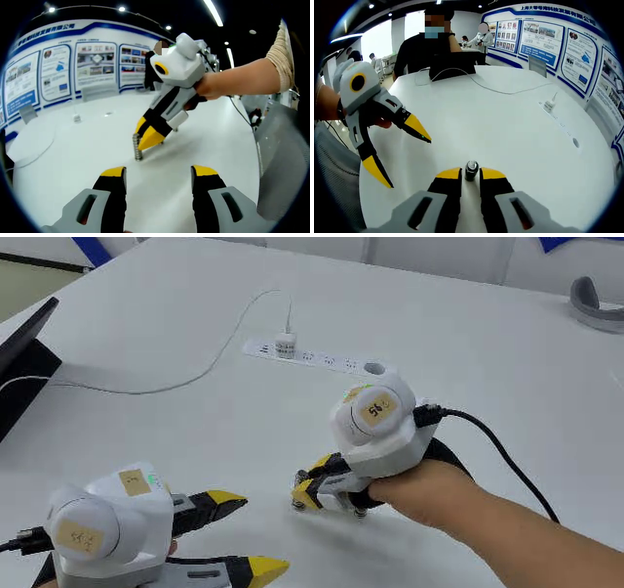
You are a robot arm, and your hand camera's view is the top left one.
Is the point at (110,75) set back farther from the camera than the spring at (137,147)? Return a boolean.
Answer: True
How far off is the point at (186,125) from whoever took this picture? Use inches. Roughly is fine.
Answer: 14 in.
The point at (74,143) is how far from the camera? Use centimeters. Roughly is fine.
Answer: 22 cm.
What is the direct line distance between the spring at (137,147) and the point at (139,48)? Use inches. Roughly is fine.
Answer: 110 in.
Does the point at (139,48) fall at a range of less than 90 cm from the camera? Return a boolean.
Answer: False
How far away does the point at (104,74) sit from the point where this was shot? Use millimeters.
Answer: 1826 mm.
